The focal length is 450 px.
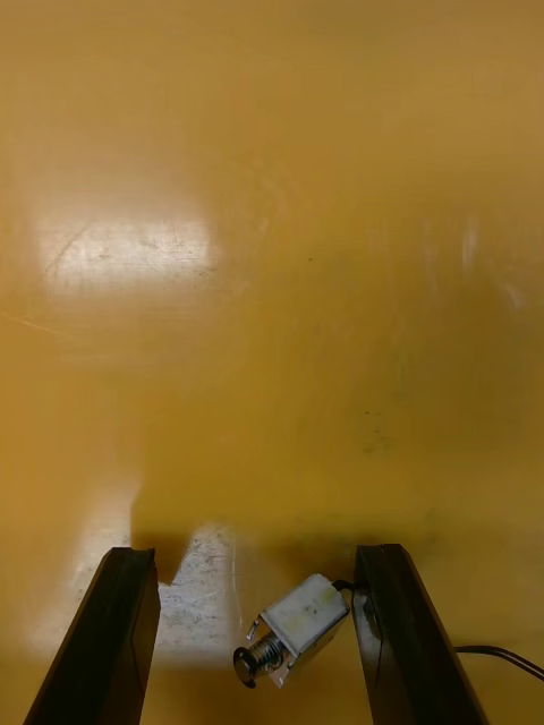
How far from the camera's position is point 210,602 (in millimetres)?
108

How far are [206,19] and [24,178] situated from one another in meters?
0.048

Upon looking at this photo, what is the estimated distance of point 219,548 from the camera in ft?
0.343

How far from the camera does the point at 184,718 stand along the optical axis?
0.377ft

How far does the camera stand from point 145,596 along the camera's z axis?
0.088m

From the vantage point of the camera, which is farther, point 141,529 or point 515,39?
point 141,529

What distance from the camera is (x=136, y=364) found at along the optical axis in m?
0.097

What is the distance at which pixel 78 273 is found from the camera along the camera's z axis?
0.095 meters

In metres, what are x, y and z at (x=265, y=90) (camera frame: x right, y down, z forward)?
(0.001, -0.050, 0.085)

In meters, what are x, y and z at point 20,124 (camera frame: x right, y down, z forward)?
(-0.049, -0.046, 0.090)

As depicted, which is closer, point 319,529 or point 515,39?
point 515,39

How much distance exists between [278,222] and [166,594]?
0.299 ft

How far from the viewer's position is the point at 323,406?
0.316 ft

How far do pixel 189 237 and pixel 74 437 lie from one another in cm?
5.3

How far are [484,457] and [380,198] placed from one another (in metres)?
0.059

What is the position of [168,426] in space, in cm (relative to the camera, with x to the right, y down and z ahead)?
(-2.1, 1.7, 10.0)

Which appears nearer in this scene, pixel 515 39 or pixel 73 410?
pixel 515 39

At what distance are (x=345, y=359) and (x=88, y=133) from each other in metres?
0.070

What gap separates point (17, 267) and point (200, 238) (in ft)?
0.133

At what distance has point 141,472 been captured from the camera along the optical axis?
0.336 feet

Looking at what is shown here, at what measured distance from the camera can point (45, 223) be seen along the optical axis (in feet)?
0.305
